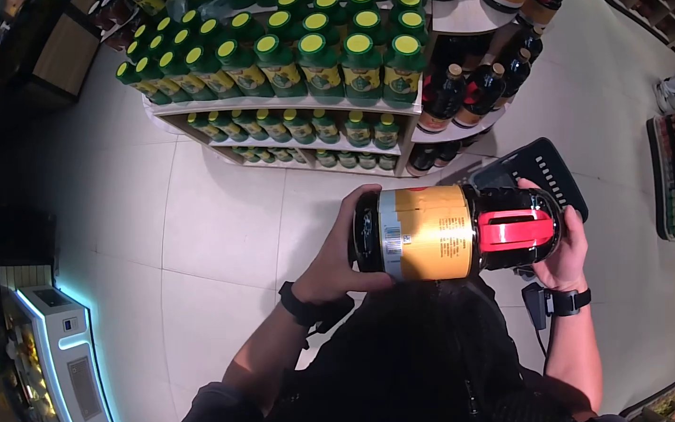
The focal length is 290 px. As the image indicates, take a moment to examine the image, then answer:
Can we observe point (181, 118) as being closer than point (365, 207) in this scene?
No

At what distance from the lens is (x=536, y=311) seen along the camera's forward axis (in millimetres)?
338

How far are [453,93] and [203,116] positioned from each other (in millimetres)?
799

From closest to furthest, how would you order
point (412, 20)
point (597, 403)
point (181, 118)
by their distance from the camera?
point (597, 403) < point (412, 20) < point (181, 118)

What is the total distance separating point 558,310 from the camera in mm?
309

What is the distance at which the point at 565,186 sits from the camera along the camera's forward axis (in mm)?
916

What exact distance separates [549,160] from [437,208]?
3.332ft

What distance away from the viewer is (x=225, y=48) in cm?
50.2

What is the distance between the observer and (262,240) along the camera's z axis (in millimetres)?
1514

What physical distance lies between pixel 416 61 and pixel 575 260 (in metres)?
0.424

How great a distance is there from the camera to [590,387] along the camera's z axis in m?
0.235

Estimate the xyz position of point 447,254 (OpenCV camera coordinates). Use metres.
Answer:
(0.114, 0.045, 0.288)

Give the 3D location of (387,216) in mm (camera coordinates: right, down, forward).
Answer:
(52, 6, 306)

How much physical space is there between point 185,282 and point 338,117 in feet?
4.406

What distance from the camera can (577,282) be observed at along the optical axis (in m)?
0.289

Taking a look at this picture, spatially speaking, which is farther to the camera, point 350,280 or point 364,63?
point 364,63

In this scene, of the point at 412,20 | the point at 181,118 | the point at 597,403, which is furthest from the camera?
the point at 181,118

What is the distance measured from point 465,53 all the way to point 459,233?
688mm

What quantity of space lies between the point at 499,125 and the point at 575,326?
4.624 feet

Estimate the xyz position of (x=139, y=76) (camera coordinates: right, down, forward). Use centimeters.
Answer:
(-53.4, -35.5, 58.5)

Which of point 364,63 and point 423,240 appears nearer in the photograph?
point 423,240

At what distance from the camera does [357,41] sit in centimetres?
45.7

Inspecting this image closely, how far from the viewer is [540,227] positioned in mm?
275
